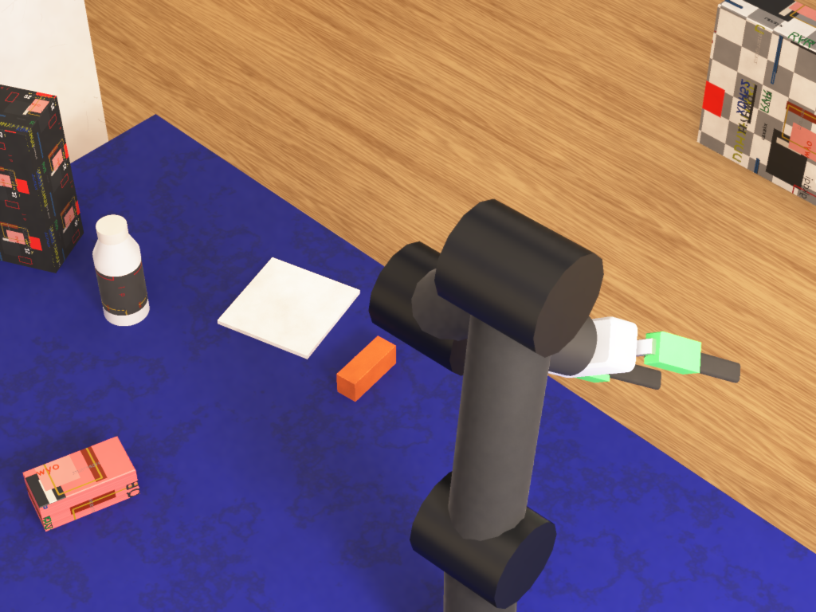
The distance from the camera to the tile at x=288, y=307 is 1.7 m.
Comparing how far pixel x=523, y=376 and the box at x=81, y=483 are from the camera, the farther is the box at x=81, y=483.
Seen from the camera, pixel x=640, y=22 lies at a depth of 3.3 m.
Of the block at x=366, y=368 and pixel x=344, y=233, the one farther from the camera is pixel x=344, y=233.
The vector from pixel x=344, y=233 to the tile at x=288, y=307 has a length of 1.2 m.
Between the bottle at x=119, y=272 and pixel x=310, y=211, the more distant from the lens is pixel x=310, y=211.
